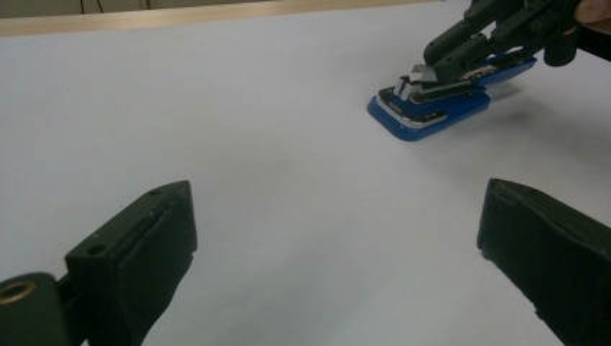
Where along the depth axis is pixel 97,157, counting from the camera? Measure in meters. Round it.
The range from the camera to pixel 97,157 is 0.20 meters.
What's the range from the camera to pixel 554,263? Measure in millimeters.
Pixel 554,263 is at a depth of 66 millimeters.
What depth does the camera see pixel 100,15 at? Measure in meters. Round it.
Pixel 100,15 sits 0.36 meters from the camera.
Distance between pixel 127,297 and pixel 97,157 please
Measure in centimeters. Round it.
The distance of pixel 127,297 from pixel 97,157 is about 18 centimeters.
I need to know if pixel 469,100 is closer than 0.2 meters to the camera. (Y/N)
N
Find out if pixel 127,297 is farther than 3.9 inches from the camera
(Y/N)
N
